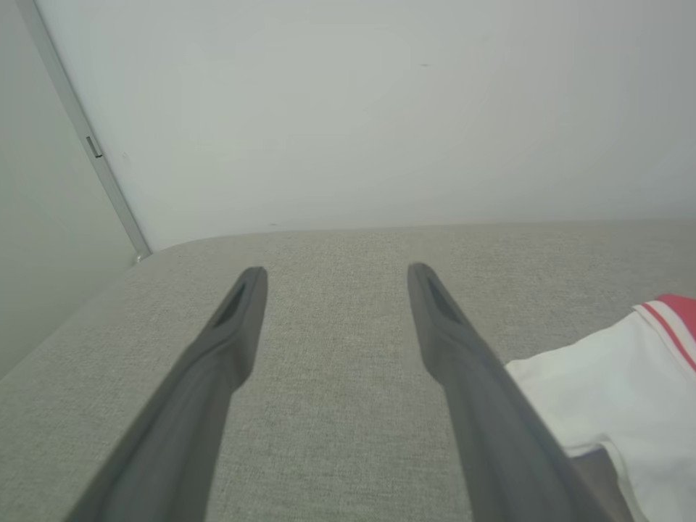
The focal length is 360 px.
- What is the depth value of the pale wall at (401, 109)? I need it in metres. Return JSON.
- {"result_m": 0.504}
- Which is at a greater distance from the camera, the surface at (363, 236) or the surface at (99, 89)? Return JSON.
- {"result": "surface at (99, 89)"}
- Give an estimate of the distance between the surface at (363, 236) and the pale wall at (401, 109). I need it in metres. Return JSON.
- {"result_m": 0.220}
